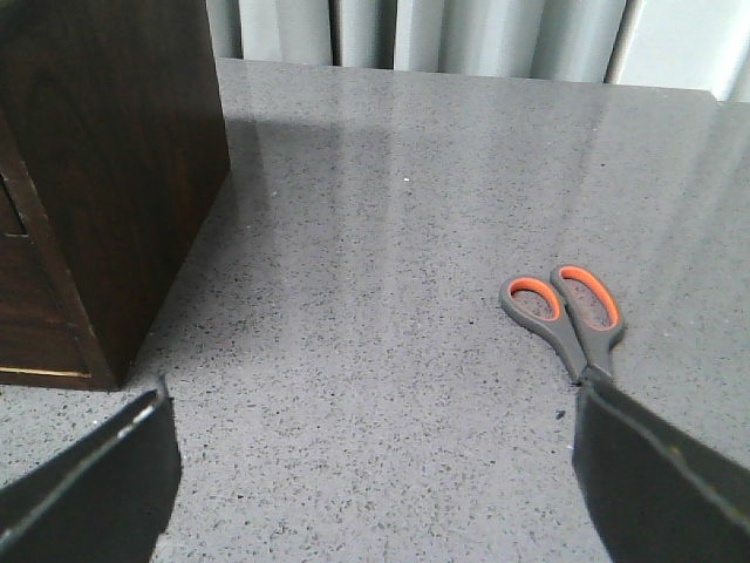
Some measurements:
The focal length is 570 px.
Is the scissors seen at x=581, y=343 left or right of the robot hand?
right
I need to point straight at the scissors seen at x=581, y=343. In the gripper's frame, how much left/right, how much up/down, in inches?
5.2 in to the right, 4.0 in down
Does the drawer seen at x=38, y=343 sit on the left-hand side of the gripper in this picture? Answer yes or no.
yes
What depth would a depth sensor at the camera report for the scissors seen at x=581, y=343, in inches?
14.4 in
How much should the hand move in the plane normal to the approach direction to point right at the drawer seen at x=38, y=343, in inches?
7.1 in to the left, 2.9 in down
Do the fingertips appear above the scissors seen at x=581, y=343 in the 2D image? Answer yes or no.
no
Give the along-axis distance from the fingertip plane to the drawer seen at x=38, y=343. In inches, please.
7.1 in
